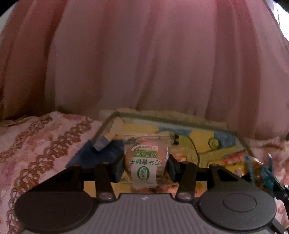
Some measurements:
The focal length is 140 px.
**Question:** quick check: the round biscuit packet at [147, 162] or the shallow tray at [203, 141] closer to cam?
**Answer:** round biscuit packet

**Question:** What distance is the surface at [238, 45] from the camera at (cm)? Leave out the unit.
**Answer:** 31.8

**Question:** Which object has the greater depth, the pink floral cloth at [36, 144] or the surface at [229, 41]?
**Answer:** surface at [229, 41]

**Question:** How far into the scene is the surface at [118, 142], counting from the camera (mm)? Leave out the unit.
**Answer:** 293

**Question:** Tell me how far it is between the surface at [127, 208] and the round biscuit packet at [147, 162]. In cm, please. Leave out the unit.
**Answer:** 7.9

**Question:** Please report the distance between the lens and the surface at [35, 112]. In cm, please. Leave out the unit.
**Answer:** 40.9

